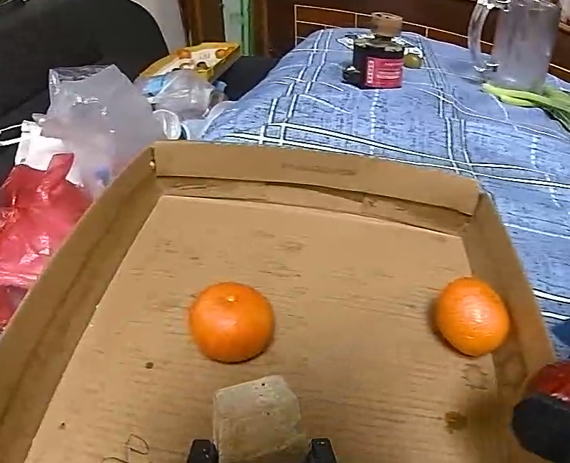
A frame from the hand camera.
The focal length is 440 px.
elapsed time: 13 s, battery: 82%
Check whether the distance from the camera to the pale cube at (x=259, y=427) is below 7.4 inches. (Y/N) Y.
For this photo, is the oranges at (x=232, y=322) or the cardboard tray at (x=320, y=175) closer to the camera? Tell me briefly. The oranges sit closer.
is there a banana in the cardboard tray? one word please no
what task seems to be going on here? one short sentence a gripper seems to be picking up or placing a pale block in a cardboard tray.
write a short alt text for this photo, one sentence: a cardboard tray with two orange fruits and a pale block in it, next to a blue patterned cloth.
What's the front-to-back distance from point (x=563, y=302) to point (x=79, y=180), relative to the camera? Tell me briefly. About 17.2 inches further away.
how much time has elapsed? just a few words 13 s
